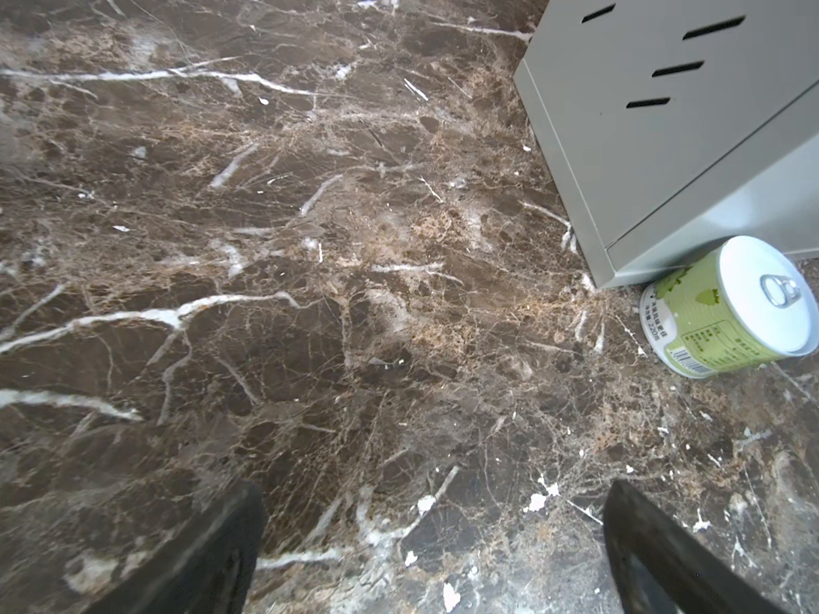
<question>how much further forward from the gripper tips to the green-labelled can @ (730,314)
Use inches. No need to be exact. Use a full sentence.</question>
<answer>The fingertips would draw even with the green-labelled can @ (730,314) after a forward move of 5 in.</answer>
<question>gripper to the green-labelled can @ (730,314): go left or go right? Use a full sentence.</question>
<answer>In this image, the green-labelled can @ (730,314) sits on the gripper's right.</answer>
